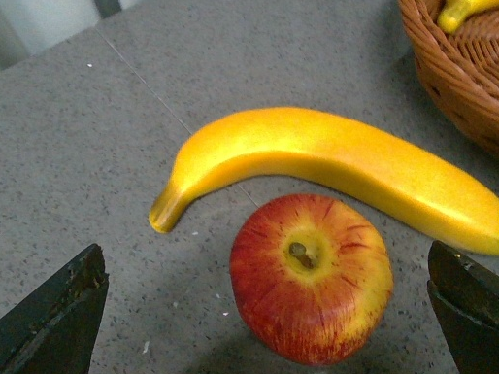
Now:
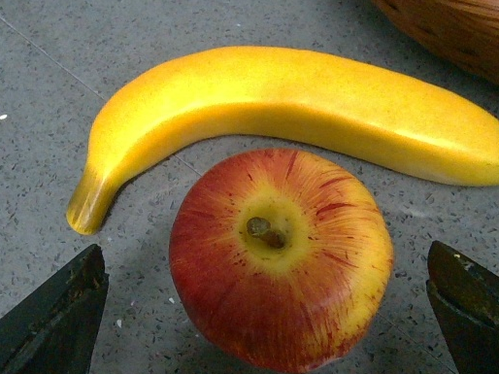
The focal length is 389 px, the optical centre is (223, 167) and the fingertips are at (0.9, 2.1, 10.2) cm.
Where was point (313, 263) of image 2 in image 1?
[332, 282]
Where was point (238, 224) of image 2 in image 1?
[283, 245]
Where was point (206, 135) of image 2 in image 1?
[264, 172]
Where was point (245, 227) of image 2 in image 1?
[288, 248]
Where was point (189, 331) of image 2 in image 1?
[228, 322]
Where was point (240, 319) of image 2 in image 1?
[275, 309]
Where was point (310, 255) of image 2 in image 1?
[330, 275]
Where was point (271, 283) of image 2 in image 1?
[300, 289]
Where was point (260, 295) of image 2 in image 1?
[291, 296]
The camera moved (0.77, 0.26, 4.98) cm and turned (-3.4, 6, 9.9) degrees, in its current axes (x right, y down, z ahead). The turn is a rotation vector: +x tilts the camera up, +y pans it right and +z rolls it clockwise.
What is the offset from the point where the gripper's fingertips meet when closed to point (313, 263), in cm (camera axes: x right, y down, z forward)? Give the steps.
In image 1: (332, 282)
Lens distortion: small
With the camera's turn undone = (332, 282) rotated by (3.4, -6, -9.9) degrees = (303, 239)
Parallax in y = 239 - 263 = -24 px
Pixels from centre = 239 - 167 = 72 px
Depth = (focal length * move down - pixels from centre * move ahead) / parallax = (389 * 0.26 - 72 * 4.98) / (-24) = (101.14 - 358.56) / (-24) = -257.42 / (-24) = 10.7 cm
Right of the camera = (x - centre x) * depth / focal length = (313 - 223) * 10.7 / 389 = 2.5 cm
Down from the camera = (y - centre y) * depth / focal length = (263 - 167) * 10.7 / 389 = 2.6 cm
From the fingertips = (right, down, depth) - fingertips = (2.5, 2.6, 10.7) - (0.9, 2.1, 10.2) = (1.6, 0.5, 0.5) cm
Would closing now pinch that exact spot? yes
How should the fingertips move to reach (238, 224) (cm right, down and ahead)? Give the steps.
In image 1: (283, 245)
Lens distortion: small
With the camera's turn undone = (283, 245) rotated by (3.4, -6, -9.9) degrees = (252, 213)
Parallax in x = 252 - 238 = 14 px
Pixels from centre = 252 - 223 = 29 px
Depth = (focal length * move right - pixels from centre * move ahead) / parallax = (389 * 0.77 - 29 * 4.98) / 14 = (299.53 - 144.42) / 14 = 155.11 / 14 = 11.1 cm
Right of the camera = (x - centre x) * depth / focal length = (238 - 223) * 11.1 / 389 = 0.4 cm
Down from the camera = (y - centre y) * depth / focal length = (224 - 167) * 11.1 / 389 = 1.6 cm
From the fingertips = (right, down, depth) - fingertips = (0.4, 1.6, 11.1) - (0.9, 2.1, 10.2) = (-0.5, -0.5, 0.9) cm
Would closing now pinch that exact spot? maybe
